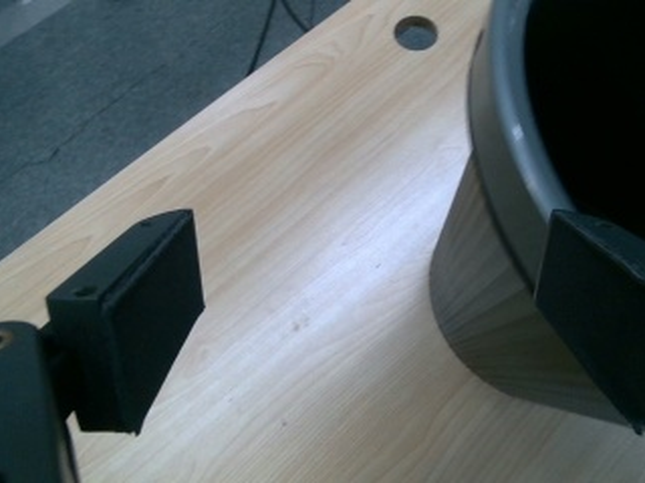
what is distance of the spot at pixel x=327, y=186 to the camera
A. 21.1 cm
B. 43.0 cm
B. 43.0 cm
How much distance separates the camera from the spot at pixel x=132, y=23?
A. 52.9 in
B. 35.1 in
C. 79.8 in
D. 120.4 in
A. 52.9 in
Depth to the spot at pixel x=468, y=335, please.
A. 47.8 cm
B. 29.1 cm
B. 29.1 cm
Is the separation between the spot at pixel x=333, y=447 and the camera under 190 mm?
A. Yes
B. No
B. No
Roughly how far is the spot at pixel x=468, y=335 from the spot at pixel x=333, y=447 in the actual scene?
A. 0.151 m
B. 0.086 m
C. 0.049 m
A. 0.151 m
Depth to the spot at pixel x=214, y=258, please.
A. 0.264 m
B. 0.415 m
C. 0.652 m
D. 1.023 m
B. 0.415 m
